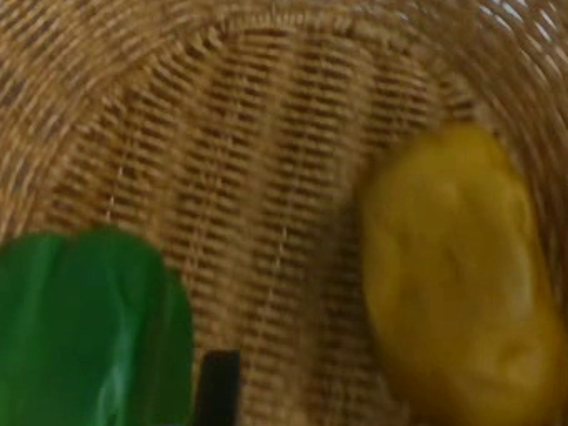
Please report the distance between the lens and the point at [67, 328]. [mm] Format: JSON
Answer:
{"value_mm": 282}
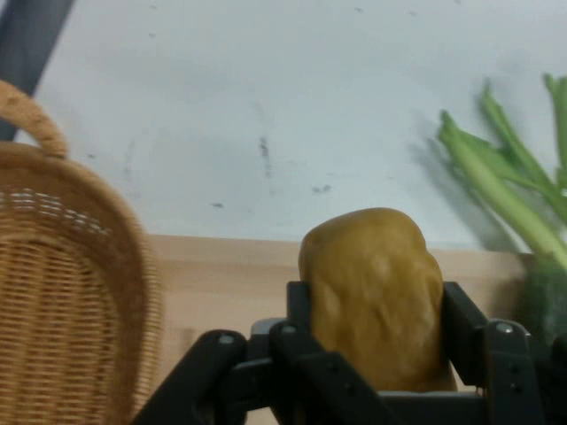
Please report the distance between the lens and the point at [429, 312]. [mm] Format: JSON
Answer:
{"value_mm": 162}
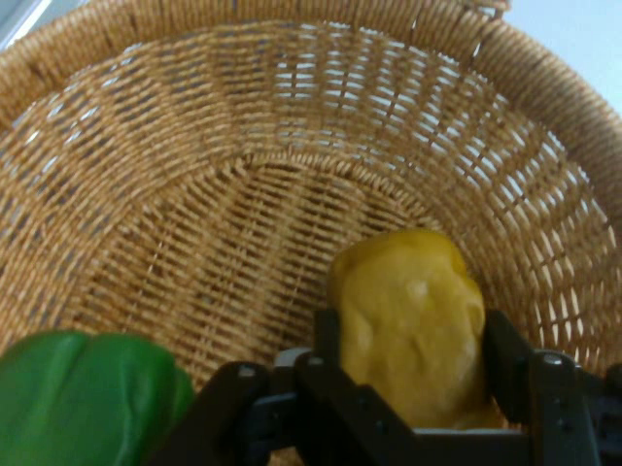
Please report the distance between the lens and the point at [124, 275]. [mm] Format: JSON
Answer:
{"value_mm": 258}
